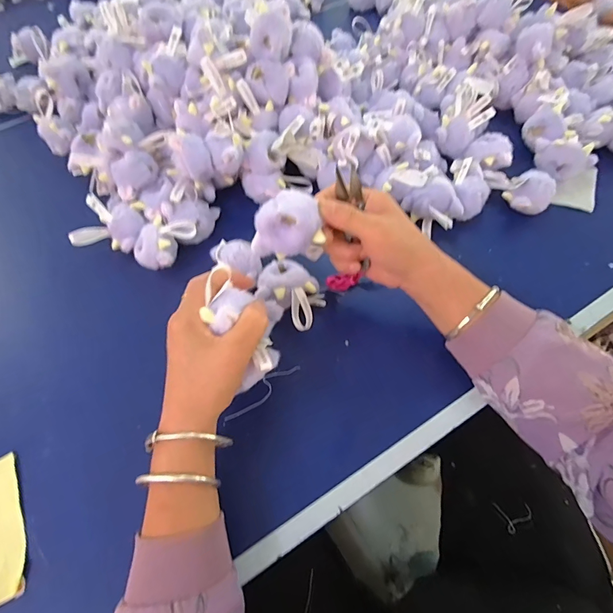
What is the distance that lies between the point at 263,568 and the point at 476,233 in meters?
0.433

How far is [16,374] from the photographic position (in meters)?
0.418

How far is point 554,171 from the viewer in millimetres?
507

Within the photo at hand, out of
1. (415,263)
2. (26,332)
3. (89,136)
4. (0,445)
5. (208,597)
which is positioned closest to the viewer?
(208,597)

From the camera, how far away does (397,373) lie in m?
0.402

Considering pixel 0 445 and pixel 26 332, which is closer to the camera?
pixel 0 445

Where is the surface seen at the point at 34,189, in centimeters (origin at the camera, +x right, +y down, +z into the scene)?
(-39.8, -17.1, 55.7)

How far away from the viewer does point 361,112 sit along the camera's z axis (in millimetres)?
531

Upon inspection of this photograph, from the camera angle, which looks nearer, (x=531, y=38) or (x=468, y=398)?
(x=468, y=398)

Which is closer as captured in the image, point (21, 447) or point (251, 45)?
point (21, 447)

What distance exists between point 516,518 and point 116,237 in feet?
1.855

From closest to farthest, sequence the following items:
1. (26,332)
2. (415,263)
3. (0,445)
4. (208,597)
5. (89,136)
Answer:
(208,597)
(415,263)
(0,445)
(26,332)
(89,136)

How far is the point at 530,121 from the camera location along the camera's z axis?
52.6 centimetres

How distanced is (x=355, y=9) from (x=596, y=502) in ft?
2.921

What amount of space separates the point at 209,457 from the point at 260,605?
0.595 ft

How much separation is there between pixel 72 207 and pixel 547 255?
0.642 meters

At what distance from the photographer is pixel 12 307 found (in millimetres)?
468

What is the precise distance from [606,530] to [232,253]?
437 millimetres

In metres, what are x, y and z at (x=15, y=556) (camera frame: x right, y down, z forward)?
(-0.253, 0.218, 0.331)

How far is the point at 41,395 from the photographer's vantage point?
40.7cm

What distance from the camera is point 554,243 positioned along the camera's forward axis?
1.539ft

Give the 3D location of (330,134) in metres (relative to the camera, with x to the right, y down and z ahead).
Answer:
(0.032, -0.234, 0.518)

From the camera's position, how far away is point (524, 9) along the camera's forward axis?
0.568 m
